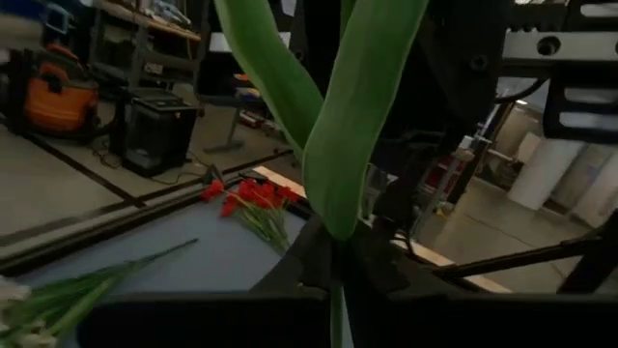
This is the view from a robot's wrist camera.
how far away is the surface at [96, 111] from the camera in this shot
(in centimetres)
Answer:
Somewhere near 256.6 centimetres.
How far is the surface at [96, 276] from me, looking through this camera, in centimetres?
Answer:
About 36.1 centimetres from the camera.
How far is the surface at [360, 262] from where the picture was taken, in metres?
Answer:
Somewhere near 0.075 metres.
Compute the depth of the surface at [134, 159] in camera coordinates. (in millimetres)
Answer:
Depth: 2324 millimetres.
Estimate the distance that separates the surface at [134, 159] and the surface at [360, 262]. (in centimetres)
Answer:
My estimate is 261.7 centimetres.
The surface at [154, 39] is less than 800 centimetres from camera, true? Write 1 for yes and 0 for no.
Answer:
1
